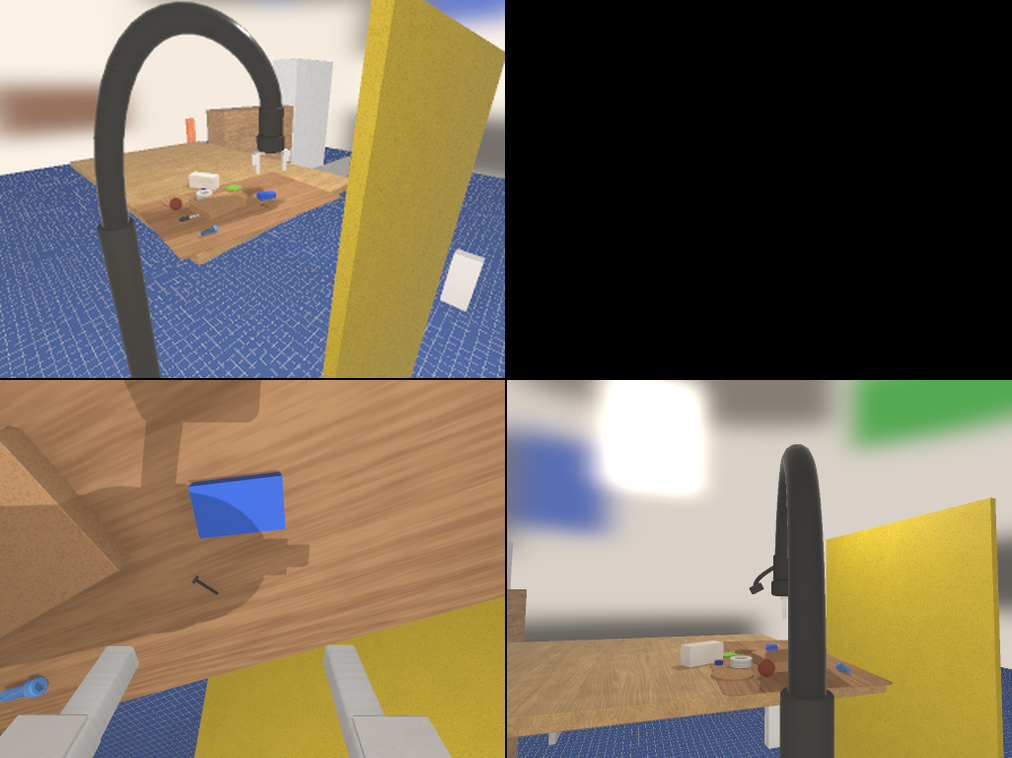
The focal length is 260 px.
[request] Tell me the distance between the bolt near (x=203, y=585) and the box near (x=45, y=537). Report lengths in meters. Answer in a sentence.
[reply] The Euclidean distance from the bolt near (x=203, y=585) to the box near (x=45, y=537) measures 0.110 m.
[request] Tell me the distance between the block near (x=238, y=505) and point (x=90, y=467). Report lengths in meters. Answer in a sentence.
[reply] The block near (x=238, y=505) and point (x=90, y=467) are 0.102 m apart.
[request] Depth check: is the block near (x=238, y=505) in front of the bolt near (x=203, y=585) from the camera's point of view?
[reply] yes
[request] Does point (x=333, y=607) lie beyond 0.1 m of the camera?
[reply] yes
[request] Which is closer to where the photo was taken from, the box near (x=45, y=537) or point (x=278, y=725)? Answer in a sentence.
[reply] Comparing how far the box near (x=45, y=537) and point (x=278, y=725) are from the camera, the nearer is the box near (x=45, y=537).
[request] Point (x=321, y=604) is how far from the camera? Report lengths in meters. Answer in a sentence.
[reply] Measured from the camera, point (x=321, y=604) is 0.223 m away.
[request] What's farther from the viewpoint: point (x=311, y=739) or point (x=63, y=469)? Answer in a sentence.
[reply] For point (x=311, y=739) versus point (x=63, y=469), the deeper object is point (x=311, y=739).
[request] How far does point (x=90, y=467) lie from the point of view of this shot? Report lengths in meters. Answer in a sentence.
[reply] The distance between the lens and point (x=90, y=467) is 0.170 m.
